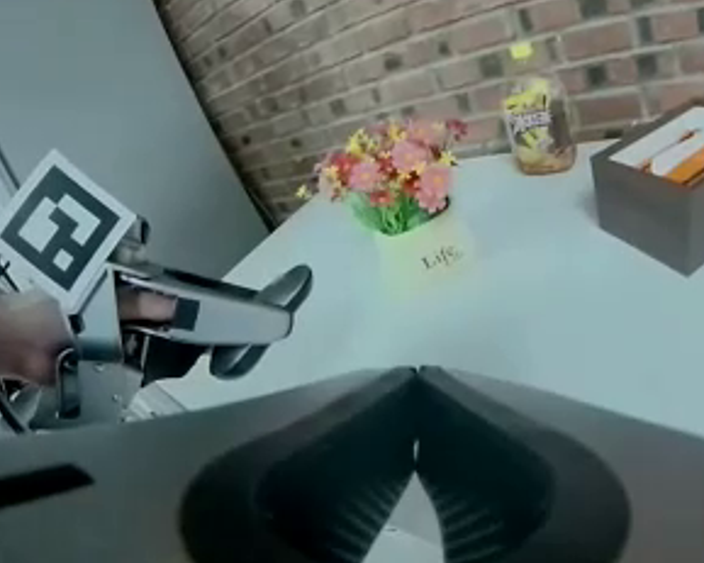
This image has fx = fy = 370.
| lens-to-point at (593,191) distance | 41.9 cm. |
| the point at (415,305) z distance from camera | 42.8 cm. |
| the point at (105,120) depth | 75.5 cm. |
